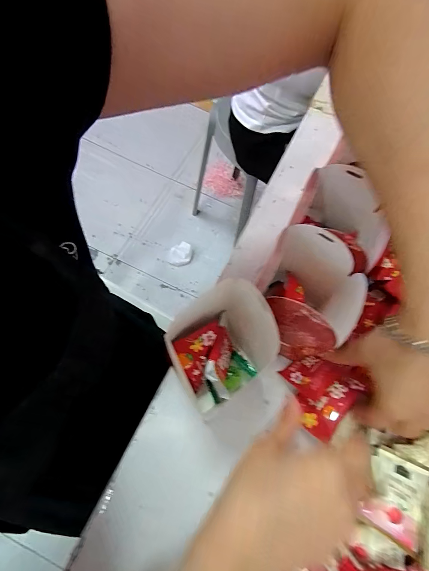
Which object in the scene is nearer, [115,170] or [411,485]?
[411,485]

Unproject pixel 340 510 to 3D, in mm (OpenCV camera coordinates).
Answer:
(77, 138, 173)

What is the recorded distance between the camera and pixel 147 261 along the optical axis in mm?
1180

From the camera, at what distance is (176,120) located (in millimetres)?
1349

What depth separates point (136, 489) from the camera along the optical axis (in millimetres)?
271

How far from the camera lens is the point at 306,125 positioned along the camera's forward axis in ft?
1.59

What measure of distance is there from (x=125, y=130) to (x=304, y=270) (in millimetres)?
1346

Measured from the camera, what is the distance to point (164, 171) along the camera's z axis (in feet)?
4.48

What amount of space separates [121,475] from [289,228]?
284 mm

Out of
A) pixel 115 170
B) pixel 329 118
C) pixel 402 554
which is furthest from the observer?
pixel 115 170

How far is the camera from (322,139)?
0.47 metres

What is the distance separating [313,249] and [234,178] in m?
1.16

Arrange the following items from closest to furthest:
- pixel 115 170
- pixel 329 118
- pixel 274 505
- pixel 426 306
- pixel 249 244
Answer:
1. pixel 274 505
2. pixel 426 306
3. pixel 249 244
4. pixel 329 118
5. pixel 115 170

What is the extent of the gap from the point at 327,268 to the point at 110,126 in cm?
138.2

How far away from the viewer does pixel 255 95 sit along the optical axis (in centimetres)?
70.0

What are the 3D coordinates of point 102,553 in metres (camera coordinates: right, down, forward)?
(-0.103, 0.244, 0.251)

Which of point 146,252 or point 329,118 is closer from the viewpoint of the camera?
point 329,118

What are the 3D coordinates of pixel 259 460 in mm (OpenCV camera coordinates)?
(30, 118, 193)

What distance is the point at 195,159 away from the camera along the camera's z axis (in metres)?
1.36

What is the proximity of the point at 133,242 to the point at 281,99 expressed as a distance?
74.9cm

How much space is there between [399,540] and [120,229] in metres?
1.22

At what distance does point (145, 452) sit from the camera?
0.931 ft
